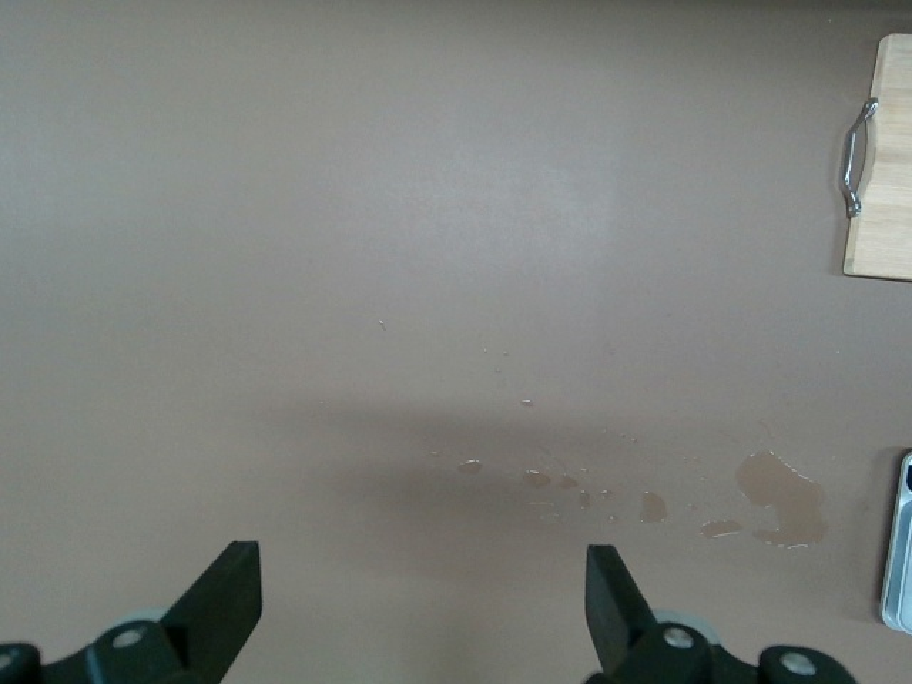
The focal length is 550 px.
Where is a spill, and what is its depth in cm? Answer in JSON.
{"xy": [767, 480], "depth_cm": 60.5}
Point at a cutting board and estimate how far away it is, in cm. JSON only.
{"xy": [878, 250], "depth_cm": 56.9}
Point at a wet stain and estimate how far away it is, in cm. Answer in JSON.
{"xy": [717, 527], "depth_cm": 61.2}
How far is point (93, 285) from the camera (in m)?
0.613
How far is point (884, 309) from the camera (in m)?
0.581
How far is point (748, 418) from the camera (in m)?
0.599
